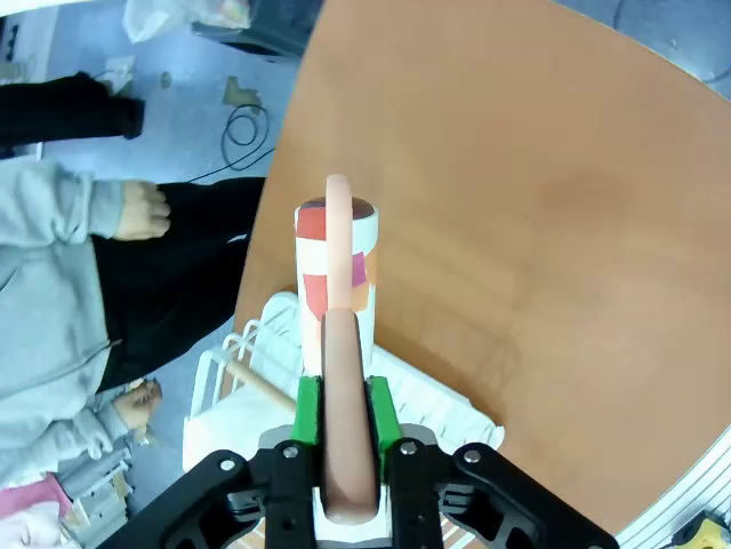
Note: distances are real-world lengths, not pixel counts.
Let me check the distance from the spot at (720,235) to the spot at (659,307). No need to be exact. ~89 mm.
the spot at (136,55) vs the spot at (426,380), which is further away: The spot at (136,55).
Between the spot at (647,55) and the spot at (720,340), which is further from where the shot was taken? The spot at (720,340).
